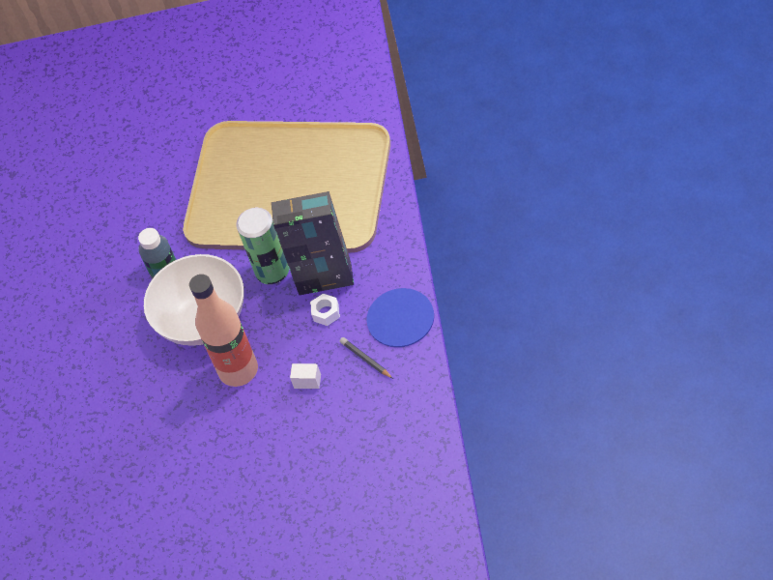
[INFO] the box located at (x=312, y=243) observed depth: 8.3 ft
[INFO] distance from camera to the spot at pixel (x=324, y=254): 8.4 ft
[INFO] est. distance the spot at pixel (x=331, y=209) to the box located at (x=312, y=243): 0.2 ft
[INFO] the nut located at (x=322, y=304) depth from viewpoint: 8.6 ft
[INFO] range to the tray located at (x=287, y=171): 9.1 ft
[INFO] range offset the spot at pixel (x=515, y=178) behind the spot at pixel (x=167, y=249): 2.7 ft
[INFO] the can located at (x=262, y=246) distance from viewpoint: 8.4 ft
